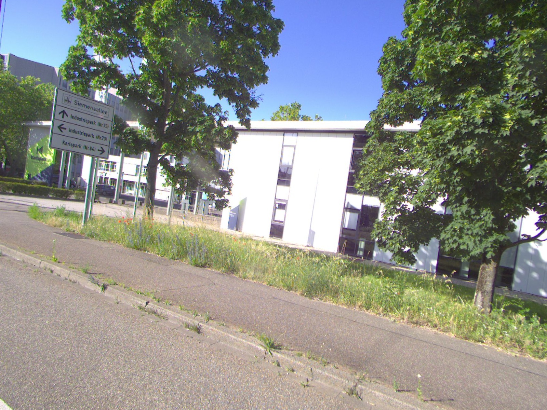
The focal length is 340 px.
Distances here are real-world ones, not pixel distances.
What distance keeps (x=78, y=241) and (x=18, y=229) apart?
82.2 inches

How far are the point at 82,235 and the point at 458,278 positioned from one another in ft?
59.1

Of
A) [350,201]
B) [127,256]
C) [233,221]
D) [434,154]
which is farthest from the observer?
[233,221]

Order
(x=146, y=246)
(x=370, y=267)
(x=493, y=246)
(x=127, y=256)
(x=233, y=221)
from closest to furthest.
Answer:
(x=493, y=246), (x=127, y=256), (x=146, y=246), (x=370, y=267), (x=233, y=221)

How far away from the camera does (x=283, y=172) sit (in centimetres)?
2996

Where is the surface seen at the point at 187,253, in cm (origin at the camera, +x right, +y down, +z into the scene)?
(-213, 116, 836)

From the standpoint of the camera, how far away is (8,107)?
147 feet

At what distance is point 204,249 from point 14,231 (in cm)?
569

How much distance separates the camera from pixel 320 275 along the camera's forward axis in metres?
6.50

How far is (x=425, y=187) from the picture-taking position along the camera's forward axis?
8.26 m

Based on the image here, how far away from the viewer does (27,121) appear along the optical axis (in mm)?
46432

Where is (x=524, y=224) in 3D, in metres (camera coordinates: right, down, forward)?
(12.71, 0.96, 16.80)

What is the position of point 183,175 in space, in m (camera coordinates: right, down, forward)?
(-3.97, -1.23, 14.98)

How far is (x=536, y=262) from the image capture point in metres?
16.4

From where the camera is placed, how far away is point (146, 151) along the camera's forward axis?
554 inches

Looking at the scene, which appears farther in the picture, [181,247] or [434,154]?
[181,247]

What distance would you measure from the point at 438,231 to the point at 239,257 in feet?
17.3

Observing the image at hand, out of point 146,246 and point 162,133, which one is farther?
point 162,133

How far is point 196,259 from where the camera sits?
26.1ft

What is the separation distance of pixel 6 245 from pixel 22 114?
49.3 meters

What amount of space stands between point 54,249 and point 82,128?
16.6 feet

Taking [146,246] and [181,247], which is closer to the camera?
[181,247]

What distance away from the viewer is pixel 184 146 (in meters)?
14.6
